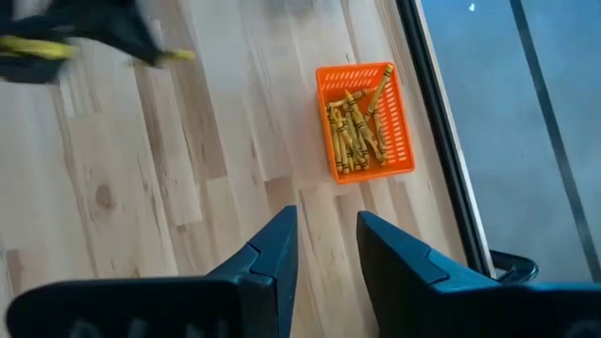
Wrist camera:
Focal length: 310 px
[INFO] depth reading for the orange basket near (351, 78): 42.1 centimeters
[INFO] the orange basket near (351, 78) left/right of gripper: right
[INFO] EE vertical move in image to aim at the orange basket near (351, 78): up
